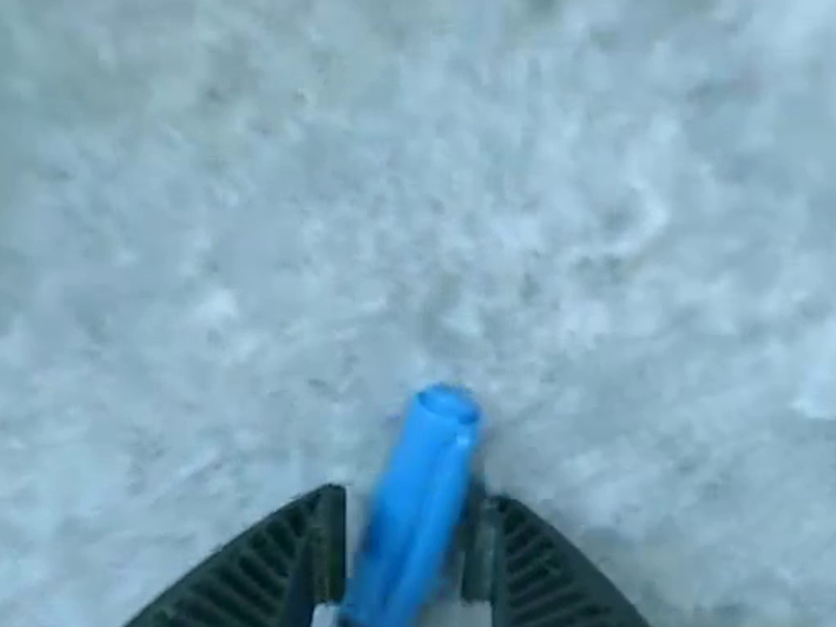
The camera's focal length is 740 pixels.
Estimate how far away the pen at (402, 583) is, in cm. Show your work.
Physical span ≈ 1.3 cm
Endpoints: (355, 568), (432, 593)
Span in the image = √((432 − 355)² + (593 − 568)²) = 81 px
Depth = focal length × physical span / span in the image = 740 × 1.3 / 81 = 11.9 cm
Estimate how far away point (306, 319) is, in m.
0.117
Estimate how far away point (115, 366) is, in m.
0.126
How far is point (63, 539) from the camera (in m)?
0.139
